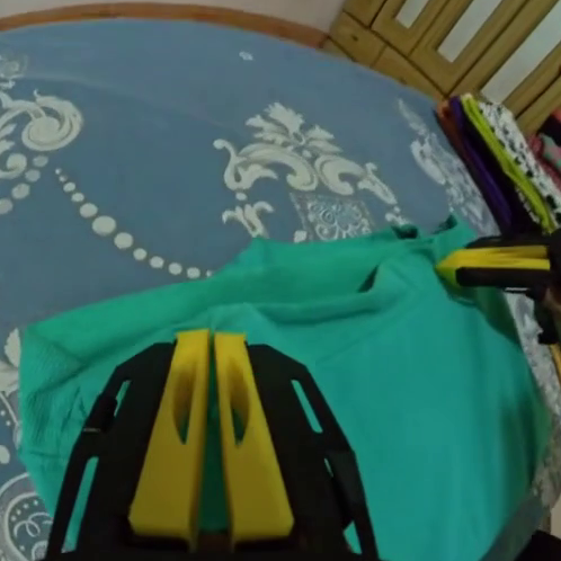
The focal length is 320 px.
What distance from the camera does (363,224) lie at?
0.46 meters

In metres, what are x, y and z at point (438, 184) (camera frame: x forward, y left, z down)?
(0.648, -0.345, -0.216)

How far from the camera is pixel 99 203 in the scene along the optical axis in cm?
29.4

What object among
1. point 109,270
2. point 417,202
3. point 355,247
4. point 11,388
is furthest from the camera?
point 417,202

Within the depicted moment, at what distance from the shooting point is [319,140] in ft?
1.67

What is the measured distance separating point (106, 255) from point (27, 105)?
11.45 inches

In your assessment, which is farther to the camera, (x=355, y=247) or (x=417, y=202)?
(x=417, y=202)

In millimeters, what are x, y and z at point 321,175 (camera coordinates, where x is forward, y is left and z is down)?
(465, -64, -155)

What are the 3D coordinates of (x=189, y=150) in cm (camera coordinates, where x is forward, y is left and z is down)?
(37.7, 10.6, -16.8)

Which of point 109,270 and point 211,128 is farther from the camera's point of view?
point 211,128

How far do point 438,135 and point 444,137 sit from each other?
3.2 cm

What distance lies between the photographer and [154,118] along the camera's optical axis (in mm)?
380

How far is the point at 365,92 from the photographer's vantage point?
2.331ft

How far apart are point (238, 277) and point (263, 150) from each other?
23.7 centimetres

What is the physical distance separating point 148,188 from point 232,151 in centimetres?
13.4

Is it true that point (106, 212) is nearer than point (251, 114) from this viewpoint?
Yes

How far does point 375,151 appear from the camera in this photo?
1.893 feet

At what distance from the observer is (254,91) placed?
1.638 ft

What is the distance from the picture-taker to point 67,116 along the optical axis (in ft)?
1.08

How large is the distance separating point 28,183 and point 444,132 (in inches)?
39.33

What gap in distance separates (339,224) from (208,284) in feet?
0.77

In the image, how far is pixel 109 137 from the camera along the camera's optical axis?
0.34 metres

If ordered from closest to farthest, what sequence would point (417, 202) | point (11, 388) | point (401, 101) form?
point (11, 388) → point (417, 202) → point (401, 101)
